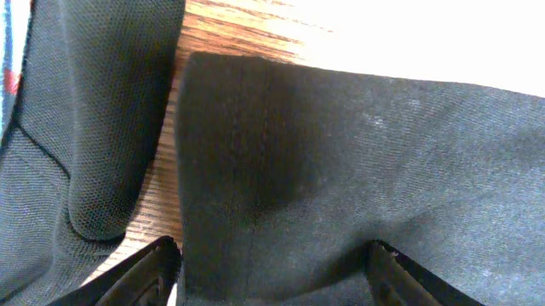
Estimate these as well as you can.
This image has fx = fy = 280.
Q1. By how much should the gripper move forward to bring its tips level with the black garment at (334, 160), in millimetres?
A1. 11 mm

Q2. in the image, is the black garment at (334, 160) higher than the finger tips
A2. Yes

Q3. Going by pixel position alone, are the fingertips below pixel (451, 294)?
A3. No

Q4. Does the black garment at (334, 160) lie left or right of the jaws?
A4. Right

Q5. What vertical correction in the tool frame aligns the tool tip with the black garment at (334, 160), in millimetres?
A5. 30 mm up

